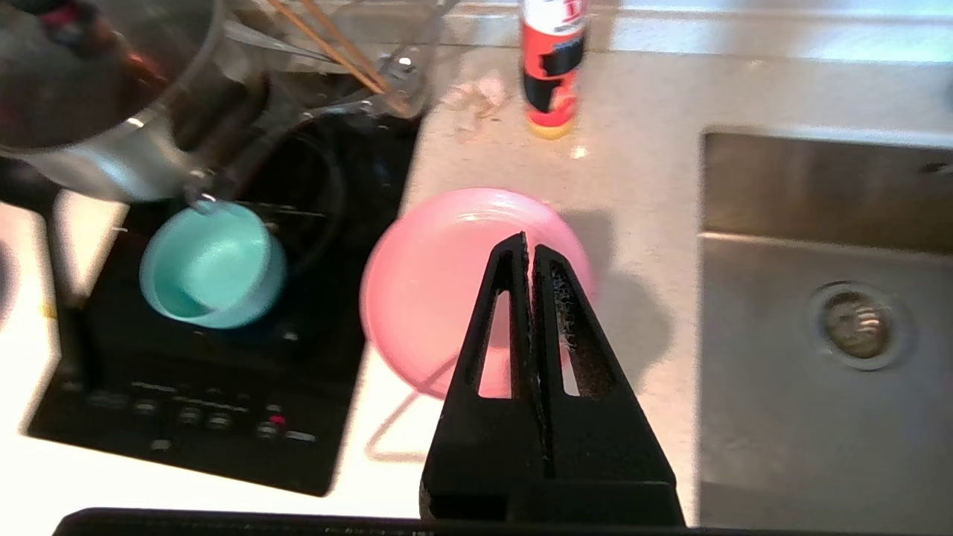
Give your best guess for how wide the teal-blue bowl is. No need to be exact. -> 12 centimeters
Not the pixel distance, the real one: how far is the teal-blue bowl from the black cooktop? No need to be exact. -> 6 centimeters
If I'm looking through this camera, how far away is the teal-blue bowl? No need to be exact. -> 47 centimeters
